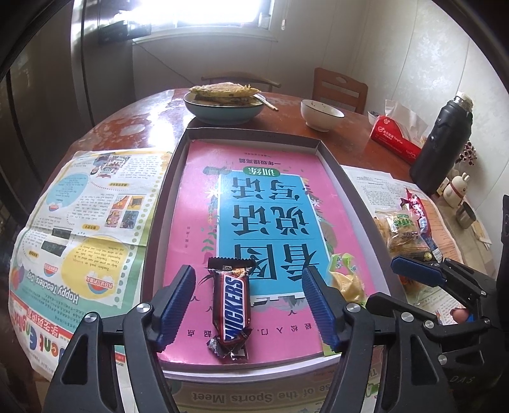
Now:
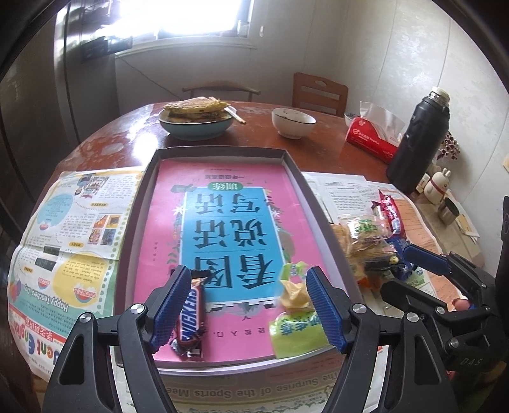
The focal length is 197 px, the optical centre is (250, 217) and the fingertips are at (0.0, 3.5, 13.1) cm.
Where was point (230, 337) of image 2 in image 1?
[276, 335]
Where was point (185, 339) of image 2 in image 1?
[228, 339]
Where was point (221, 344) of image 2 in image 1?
[266, 342]
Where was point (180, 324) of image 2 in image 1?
[223, 321]
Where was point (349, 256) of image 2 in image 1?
[389, 250]
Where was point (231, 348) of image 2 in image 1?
[276, 347]
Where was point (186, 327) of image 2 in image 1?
[231, 324]
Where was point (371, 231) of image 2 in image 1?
[409, 226]
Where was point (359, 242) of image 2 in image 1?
[398, 236]
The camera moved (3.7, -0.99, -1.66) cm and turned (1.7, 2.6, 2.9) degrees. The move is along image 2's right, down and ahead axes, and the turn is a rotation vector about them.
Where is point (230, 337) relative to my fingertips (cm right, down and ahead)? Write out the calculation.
In image 1: (276, 335)
Lens distortion: too large to triangulate
Estimated depth ≈ 15.1 cm
Right of the camera ≈ -1.8 cm
Down from the camera ≈ 10.7 cm
Offset = (right, down, depth) - fingertips = (-1.8, 10.7, 15.1) - (0.0, 3.5, 13.1) = (-1.8, 7.2, 2.0) cm
Between the fingers? no
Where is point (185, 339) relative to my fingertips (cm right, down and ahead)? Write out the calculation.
In image 1: (228, 339)
Lens distortion: too large to triangulate
Estimated depth ≈ 13.0 cm
Right of the camera ≈ -5.3 cm
Down from the camera ≈ 9.9 cm
Offset = (right, down, depth) - fingertips = (-5.3, 9.9, 13.0) - (0.0, 3.5, 13.1) = (-5.3, 6.4, -0.1) cm
Between the fingers? no
